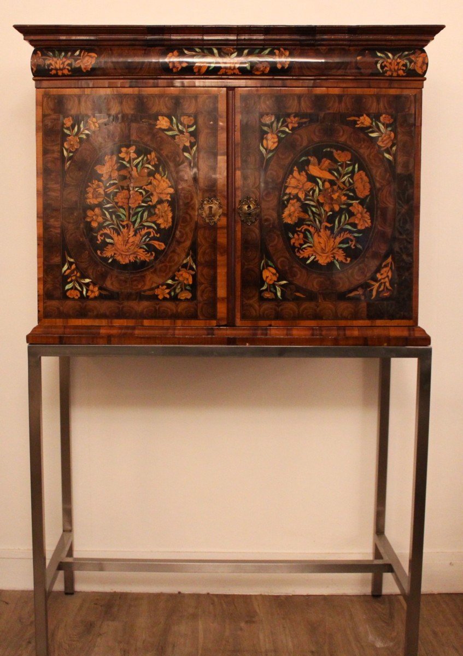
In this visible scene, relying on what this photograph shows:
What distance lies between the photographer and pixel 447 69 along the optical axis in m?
2.11

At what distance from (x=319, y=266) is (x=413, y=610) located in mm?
1097

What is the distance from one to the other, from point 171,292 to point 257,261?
26cm

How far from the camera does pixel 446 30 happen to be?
6.86 feet

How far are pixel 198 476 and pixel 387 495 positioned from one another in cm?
73

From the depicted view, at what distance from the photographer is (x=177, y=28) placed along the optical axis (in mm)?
1620

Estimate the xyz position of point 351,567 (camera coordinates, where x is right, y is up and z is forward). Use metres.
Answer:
(0.39, -0.78, 1.94)

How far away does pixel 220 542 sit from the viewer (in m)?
2.30

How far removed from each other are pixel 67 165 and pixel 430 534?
6.15 feet

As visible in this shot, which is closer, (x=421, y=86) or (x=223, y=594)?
(x=421, y=86)

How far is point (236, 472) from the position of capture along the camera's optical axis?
2.27 metres

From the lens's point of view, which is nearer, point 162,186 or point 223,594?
point 162,186

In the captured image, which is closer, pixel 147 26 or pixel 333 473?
pixel 147 26

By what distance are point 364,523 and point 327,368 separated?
2.04ft

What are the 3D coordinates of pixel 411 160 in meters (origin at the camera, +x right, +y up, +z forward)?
(0.51, 0.47, 1.67)

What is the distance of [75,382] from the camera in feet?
7.33

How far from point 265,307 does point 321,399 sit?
0.69m

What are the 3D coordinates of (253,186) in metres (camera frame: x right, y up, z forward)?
(0.06, 0.40, 1.67)

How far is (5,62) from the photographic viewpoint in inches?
83.4

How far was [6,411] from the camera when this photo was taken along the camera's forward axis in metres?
2.26

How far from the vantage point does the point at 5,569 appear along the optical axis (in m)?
2.29
